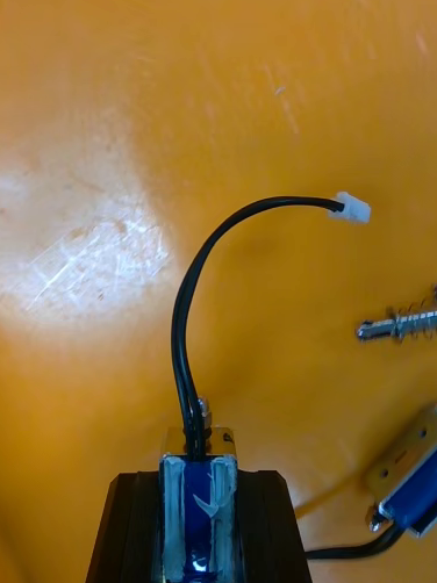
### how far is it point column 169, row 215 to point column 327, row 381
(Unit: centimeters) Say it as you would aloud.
six centimetres

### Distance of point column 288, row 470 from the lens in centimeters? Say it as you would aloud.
thirteen centimetres

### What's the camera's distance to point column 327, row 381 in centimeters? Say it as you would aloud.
thirteen centimetres

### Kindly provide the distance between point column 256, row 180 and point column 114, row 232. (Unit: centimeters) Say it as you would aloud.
four centimetres

